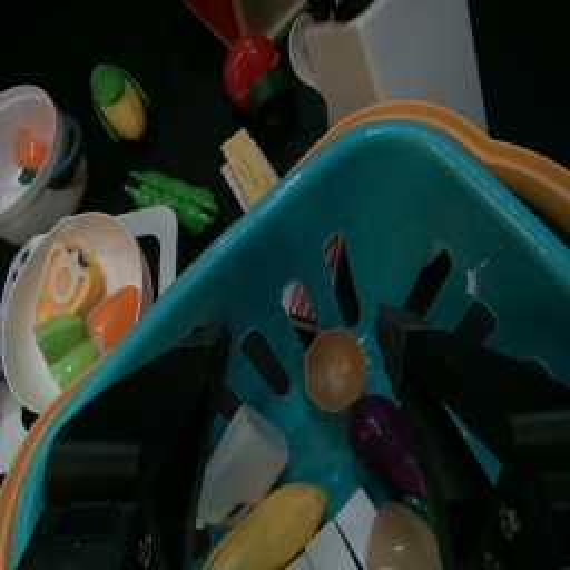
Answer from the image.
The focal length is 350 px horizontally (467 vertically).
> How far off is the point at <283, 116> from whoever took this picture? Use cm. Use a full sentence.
Seen from the camera, the point at <283, 116> lies at a depth of 34.0 cm.
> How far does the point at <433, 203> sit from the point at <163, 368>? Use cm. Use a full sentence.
Taking depth into account, the point at <163, 368> and the point at <433, 203> are 14.1 cm apart.
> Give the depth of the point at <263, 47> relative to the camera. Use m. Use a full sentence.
The point at <263, 47> is at a depth of 0.324 m.
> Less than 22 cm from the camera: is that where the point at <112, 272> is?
No
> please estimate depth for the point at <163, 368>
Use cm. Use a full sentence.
The point at <163, 368> sits 10.0 cm from the camera.
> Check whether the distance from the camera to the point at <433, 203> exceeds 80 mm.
Yes
